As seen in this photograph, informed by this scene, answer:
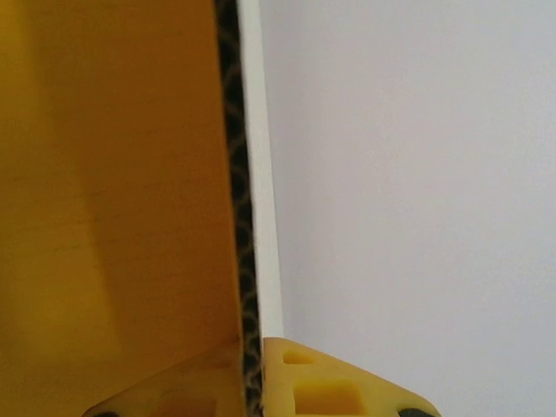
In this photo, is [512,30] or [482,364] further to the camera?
[482,364]

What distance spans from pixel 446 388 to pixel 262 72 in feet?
1.371

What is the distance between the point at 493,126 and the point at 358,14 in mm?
170

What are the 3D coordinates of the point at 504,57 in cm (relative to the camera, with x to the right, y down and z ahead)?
(20.8, -13.9, 40.8)

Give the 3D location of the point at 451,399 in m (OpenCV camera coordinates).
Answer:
(0.203, 0.224, 0.532)

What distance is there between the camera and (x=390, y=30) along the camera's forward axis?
42.1 centimetres

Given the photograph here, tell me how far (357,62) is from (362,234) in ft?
0.609

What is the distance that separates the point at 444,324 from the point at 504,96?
0.825 feet

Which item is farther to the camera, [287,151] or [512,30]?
[287,151]

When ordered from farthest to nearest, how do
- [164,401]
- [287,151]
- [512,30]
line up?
[287,151]
[512,30]
[164,401]

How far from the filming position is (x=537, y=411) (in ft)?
1.670

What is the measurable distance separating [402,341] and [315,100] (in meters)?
0.296

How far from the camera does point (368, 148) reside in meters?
0.465

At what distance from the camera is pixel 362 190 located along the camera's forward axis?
481mm

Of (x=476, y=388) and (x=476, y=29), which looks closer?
(x=476, y=29)

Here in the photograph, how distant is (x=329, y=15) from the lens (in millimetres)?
430

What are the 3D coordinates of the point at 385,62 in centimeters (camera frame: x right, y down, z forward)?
(10.5, -14.4, 43.3)

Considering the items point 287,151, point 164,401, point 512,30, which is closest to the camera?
point 164,401

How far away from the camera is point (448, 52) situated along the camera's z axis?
0.416 meters

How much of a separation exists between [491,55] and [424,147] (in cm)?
10.2

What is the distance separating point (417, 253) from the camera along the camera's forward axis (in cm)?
48.8

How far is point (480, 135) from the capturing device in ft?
1.430

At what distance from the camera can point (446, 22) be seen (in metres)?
0.408
